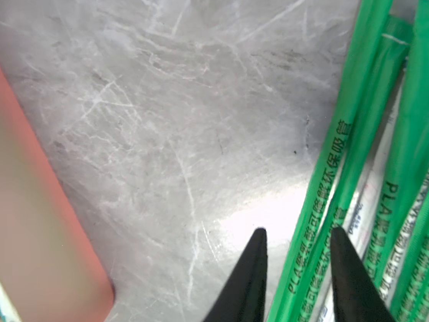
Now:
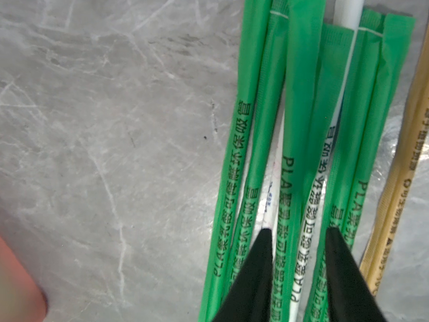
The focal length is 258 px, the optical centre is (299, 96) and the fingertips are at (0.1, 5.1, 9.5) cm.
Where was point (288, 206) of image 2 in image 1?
[385, 232]
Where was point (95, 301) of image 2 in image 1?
[161, 300]
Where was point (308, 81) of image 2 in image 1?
[422, 109]
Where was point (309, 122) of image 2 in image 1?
[416, 150]
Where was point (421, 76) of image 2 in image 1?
out of view
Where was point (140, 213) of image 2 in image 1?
[219, 220]
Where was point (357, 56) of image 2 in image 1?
out of view
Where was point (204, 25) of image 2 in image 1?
[309, 43]
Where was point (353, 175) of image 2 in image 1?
out of view
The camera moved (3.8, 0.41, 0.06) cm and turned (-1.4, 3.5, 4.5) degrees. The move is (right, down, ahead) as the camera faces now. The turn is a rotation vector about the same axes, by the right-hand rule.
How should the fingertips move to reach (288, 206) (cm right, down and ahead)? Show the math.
Same point in image 1: (385, 232)
Lens distortion: small
With the camera's turn undone = (385, 232) rotated by (1.4, -3.5, -4.5) degrees = (377, 215)
Shift in x = 377 - 288 = 89 px
Pixels from centre = 377 - 299 = 78 px
Depth = (focal length * move right - pixels from centre * move ahead) / shift = (258 * 3.8 - 78 * 0.06) / 89 = (980.4 - 4.68) / 89 = 975.72 / 89 = 11.0 cm
Right of the camera ~ -0.5 cm
Down from the camera ~ 4.4 cm
From the fingertips = (right, down, depth) - fingertips = (-0.5, 4.4, 11.0) - (0.1, 5.1, 9.5) = (-0.6, -0.7, 1.5) cm
Between the fingers? no
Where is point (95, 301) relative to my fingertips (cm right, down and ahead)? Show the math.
Same point in image 1: (161, 300)
Lens distortion: small
With the camera's turn undone = (161, 300) rotated by (1.4, -3.5, -4.5) degrees = (160, 307)
Shift in x = 160 - 95 = 65 px
Pixels from centre = 160 - 299 = -139 px
Depth = (focal length * move right - pixels from centre * move ahead) / shift = (258 * 3.8 - (-139) * 0.06) / 65 = (980.4 - (-8.34)) / 65 = 988.74 / 65 = 15.2 cm
Right of the camera ~ -12.1 cm
Down from the camera ~ 11.3 cm
From the fingertips = (right, down, depth) - fingertips = (-12.1, 11.3, 15.2) - (0.1, 5.1, 9.5) = (-12.2, 6.2, 5.7) cm
Between the fingers? no
